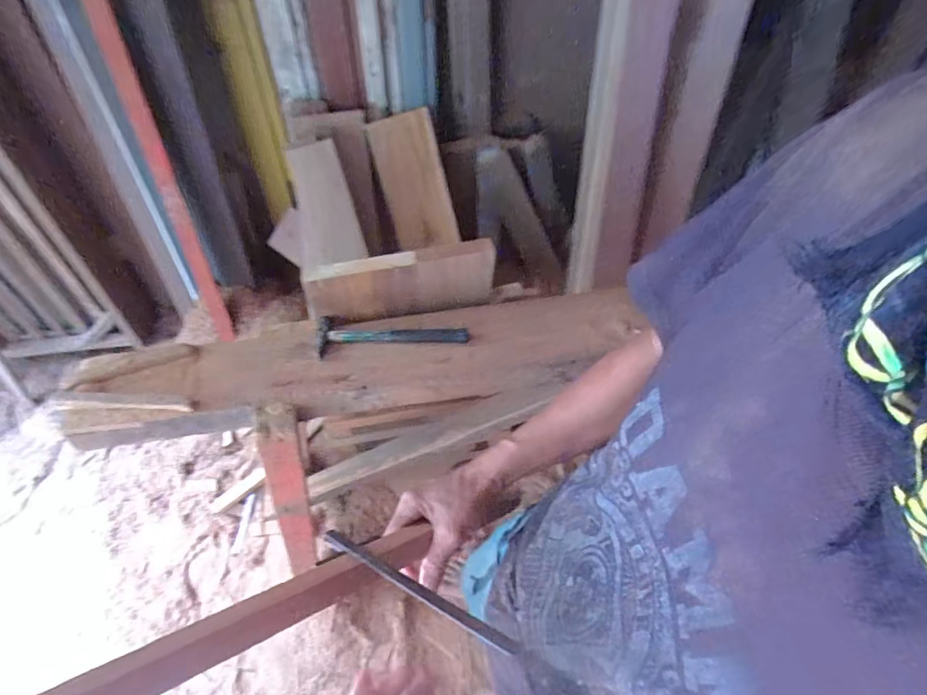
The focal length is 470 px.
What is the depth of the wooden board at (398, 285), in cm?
81.5
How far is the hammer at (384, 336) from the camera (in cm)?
82.0
